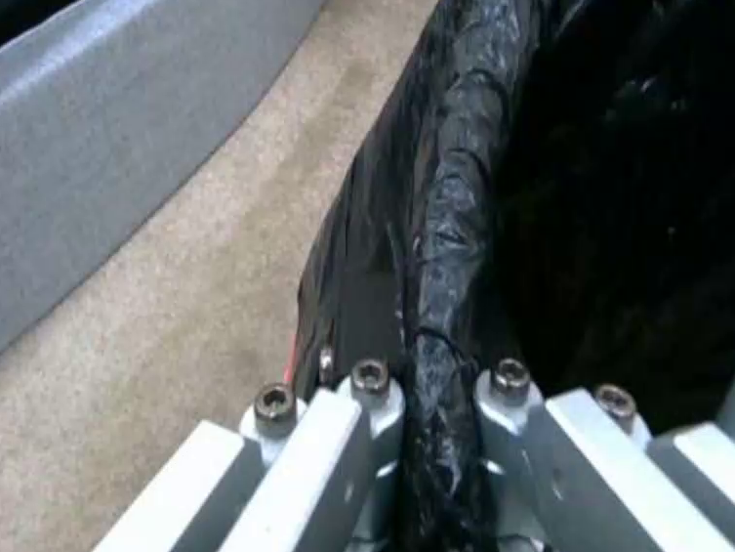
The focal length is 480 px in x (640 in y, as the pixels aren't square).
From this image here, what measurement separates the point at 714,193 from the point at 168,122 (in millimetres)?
498

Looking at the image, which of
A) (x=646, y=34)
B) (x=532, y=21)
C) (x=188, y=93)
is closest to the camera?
(x=532, y=21)

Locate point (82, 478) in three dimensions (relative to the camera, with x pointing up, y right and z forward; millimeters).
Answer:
(-133, -250, 414)

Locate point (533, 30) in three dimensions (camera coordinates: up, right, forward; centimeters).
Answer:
(5.3, 4.7, 13.4)

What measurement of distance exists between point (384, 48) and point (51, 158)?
0.473 m

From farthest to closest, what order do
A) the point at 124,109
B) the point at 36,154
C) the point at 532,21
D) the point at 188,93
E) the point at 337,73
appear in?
the point at 337,73
the point at 188,93
the point at 124,109
the point at 36,154
the point at 532,21

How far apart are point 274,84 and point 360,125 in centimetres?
13.5

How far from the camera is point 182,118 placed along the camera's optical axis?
0.533 metres

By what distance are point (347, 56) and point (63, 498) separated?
551mm

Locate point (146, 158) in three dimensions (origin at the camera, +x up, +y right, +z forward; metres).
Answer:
(0.096, -0.241, 0.512)

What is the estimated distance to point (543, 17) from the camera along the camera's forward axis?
0.460 feet

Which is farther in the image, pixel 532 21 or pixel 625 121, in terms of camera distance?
pixel 625 121

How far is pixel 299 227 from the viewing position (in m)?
0.554

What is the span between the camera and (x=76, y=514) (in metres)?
0.400

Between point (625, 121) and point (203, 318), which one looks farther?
point (203, 318)

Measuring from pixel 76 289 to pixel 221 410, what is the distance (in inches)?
7.82

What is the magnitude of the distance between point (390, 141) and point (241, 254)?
41.4 cm

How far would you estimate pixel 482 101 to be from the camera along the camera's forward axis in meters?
0.121

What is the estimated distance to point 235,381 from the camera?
461mm

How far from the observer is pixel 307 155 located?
610 mm

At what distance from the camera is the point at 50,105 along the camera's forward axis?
406 millimetres

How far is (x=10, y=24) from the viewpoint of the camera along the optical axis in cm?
39.2
